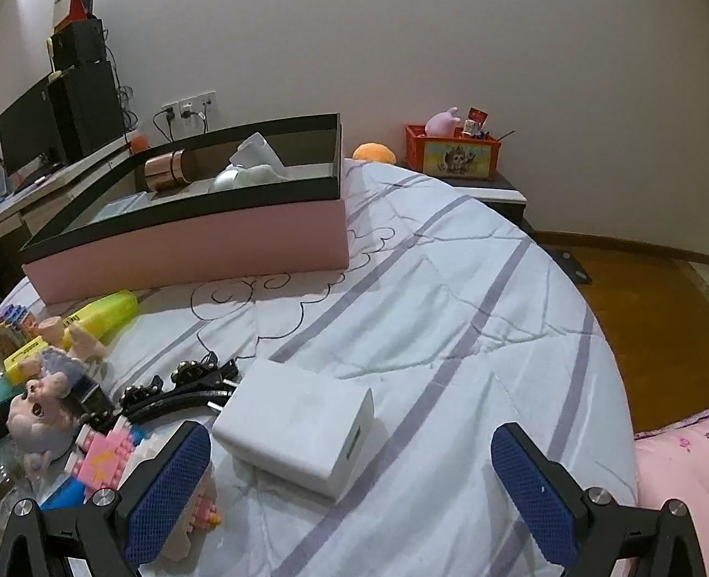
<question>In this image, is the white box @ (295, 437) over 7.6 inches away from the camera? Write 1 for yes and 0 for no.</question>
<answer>0</answer>
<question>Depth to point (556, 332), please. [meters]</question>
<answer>0.152</answer>
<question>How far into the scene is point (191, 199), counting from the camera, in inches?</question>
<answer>6.8</answer>
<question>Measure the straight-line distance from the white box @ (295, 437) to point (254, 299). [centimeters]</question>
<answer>10.2</answer>
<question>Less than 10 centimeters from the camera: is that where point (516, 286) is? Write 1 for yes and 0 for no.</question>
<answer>0</answer>
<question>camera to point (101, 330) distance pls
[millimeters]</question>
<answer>162</answer>
